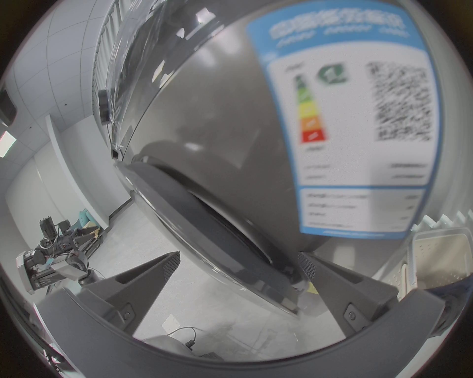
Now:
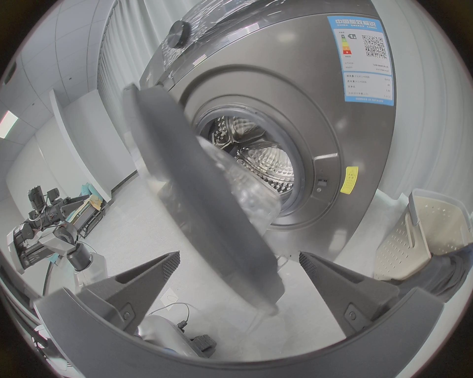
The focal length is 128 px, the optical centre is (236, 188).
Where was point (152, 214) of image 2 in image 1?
[147, 247]
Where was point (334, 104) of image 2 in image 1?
[279, 233]
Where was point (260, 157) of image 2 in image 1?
hidden
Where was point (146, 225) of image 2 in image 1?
[141, 258]
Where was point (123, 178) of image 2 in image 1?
[120, 204]
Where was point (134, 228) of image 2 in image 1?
[130, 260]
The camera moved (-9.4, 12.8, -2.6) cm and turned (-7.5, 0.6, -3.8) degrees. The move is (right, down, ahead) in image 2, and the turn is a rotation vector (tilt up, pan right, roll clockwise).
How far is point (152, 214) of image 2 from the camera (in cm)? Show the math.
Match in image 1: (147, 247)
Lens distortion: too large to triangulate
Depth by eye ≈ 117.1 cm
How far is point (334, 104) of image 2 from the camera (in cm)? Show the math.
Match in image 1: (279, 233)
Lens distortion: too large to triangulate
Depth by eye ≈ 11.8 cm
